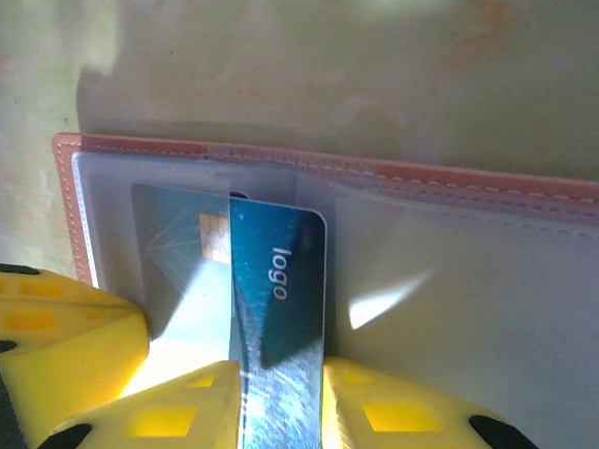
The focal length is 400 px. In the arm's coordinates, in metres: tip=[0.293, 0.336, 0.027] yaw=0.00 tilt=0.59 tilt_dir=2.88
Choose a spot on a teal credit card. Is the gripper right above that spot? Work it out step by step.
Teal credit card: pixel (284, 282)
Where the gripper would land: (280, 376)
Error right in the picture: about 0.001 m
Error up in the picture: about 0.024 m
Picture right, in the arm's axes = (cos(yaw), sin(yaw)) = (cos(0.00), sin(0.00)) = (1.000, 0.000)
Picture up, in the arm's axes = (-sin(yaw), cos(yaw)) = (0.000, 1.000)
Move = error right * picture right + error up * picture up = 0.001 * (1.000, 0.000) + 0.024 * (0.000, 1.000) = (0.001, 0.024) m
Target = tip + move = (0.293, 0.336) + (0.001, 0.024) = (0.294, 0.360) m
Distance to move = sqrt(0.001^2 + 0.024^2) = 0.024 m
Lined up (within 0.02 m)? 0.024 >= 0.02, so no
